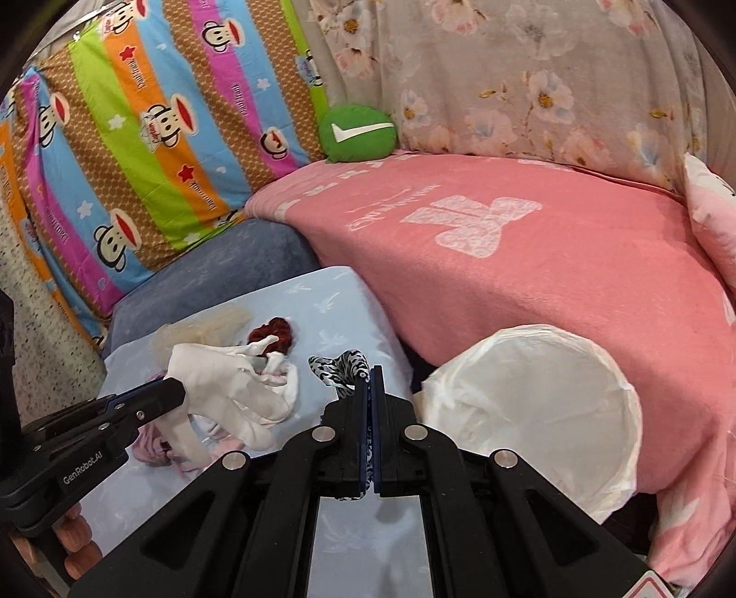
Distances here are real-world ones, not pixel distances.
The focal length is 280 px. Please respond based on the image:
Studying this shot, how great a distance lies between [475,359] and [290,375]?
23.0 centimetres

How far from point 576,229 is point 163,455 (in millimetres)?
742

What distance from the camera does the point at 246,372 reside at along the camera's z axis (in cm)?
18.8

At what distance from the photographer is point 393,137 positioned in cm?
110.8

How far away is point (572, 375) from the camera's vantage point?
29.2 centimetres

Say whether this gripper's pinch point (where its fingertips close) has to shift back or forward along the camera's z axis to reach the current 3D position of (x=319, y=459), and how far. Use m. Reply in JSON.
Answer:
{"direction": "back", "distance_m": 0.057}

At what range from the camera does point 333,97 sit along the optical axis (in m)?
1.069

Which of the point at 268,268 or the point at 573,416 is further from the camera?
the point at 268,268

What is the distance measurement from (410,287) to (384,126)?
966 millimetres

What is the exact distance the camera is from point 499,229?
0.455 meters

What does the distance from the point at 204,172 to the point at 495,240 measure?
3.283 feet

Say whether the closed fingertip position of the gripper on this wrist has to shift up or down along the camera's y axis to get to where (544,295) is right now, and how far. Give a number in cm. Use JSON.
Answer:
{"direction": "up", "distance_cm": 5.4}

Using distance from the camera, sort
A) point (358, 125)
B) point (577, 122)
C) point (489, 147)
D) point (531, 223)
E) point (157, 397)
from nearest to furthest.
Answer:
point (157, 397) → point (531, 223) → point (577, 122) → point (489, 147) → point (358, 125)

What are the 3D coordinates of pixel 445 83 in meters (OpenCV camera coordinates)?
(0.270, -0.803, 0.753)

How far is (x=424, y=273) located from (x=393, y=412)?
1.266 ft

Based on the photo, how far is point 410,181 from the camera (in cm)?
76.2

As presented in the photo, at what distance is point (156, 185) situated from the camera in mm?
717

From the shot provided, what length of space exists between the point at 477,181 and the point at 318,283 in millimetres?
494

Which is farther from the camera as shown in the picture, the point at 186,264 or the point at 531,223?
the point at 186,264

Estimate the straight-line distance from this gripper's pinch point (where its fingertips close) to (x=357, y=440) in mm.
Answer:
50

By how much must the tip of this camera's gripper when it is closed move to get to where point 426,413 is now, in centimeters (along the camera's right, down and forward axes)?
(5.5, 6.6, 13.6)

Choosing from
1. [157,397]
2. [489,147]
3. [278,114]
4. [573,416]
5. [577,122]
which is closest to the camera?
[157,397]

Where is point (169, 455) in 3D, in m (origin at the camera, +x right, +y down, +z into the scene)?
(-0.258, 0.188, 0.262)

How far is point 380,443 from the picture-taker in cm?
7.7

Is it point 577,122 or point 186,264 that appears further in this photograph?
point 186,264

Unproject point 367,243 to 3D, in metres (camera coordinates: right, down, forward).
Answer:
(-0.005, -0.128, 0.543)

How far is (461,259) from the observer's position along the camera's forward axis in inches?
16.32
